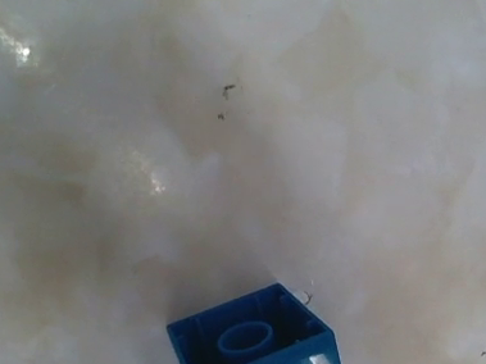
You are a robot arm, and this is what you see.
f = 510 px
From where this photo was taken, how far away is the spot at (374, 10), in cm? That's 12.9 cm.
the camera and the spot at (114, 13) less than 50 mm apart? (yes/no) No
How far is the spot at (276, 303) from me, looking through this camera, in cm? 12.7 cm.
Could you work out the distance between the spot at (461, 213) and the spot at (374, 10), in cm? My estimate is 6.4 cm.
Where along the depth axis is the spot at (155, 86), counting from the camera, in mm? 116 mm, roughly.
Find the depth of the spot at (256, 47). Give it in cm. 12.2 cm or so.
